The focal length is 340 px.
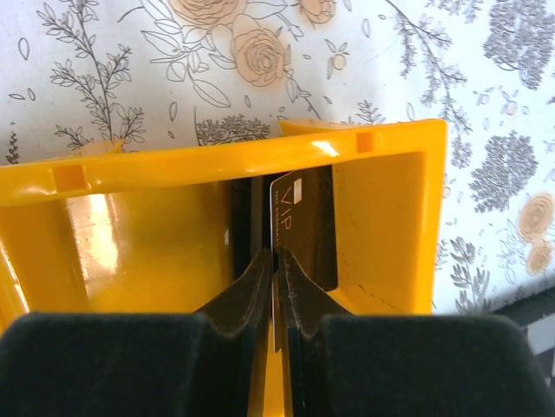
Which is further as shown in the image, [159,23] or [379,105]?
[379,105]

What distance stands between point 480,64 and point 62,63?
23.3 cm

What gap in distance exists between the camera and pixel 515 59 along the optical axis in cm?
21.9

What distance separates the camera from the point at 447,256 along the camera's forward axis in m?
0.25

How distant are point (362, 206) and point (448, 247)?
0.12m

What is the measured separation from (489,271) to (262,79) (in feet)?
0.76

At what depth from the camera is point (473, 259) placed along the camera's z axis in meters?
0.26

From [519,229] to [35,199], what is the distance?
1.027ft

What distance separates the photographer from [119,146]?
157 millimetres

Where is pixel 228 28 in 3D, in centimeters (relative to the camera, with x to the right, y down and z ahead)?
(-2.4, -8.8, 16.1)

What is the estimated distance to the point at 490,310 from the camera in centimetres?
28.4

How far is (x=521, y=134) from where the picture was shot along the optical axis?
0.786ft

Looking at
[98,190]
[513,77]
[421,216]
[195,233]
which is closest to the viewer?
[98,190]

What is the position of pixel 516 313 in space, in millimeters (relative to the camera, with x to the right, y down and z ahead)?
(194, 82, 273)

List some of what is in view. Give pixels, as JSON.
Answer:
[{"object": "black credit card", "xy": [302, 217]}]

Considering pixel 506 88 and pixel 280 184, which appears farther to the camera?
pixel 506 88

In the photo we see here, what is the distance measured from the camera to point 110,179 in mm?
91

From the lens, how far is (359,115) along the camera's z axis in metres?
0.20
